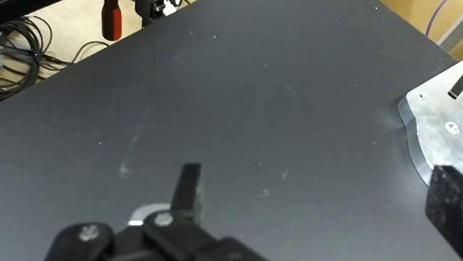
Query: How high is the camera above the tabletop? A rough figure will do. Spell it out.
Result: Thirty-four centimetres
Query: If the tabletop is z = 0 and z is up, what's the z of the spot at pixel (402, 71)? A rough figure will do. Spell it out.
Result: Zero centimetres
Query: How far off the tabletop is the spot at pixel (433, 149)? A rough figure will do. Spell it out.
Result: Two centimetres
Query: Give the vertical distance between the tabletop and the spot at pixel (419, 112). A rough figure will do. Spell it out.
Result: Two centimetres
